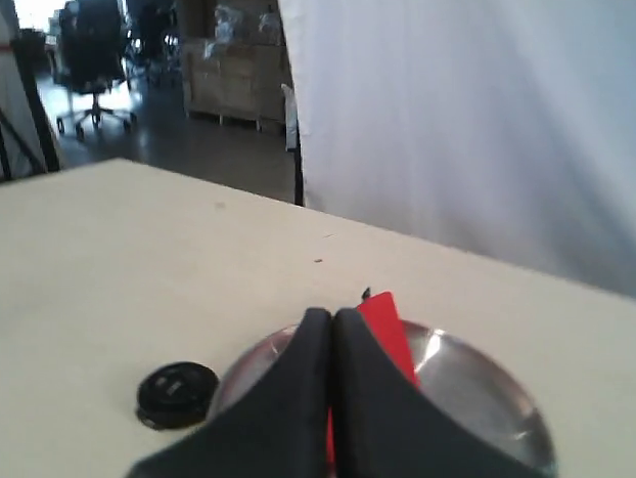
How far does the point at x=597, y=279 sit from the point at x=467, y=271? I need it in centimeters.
about 50.2 centimeters
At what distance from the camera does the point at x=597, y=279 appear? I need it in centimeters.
about 101.6 centimeters
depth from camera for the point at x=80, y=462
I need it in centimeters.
about 36.3 centimeters
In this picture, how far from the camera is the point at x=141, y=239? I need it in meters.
about 0.712 meters
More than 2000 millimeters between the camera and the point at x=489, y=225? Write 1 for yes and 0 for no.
0
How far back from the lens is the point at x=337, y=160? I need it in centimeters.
about 125.7 centimeters
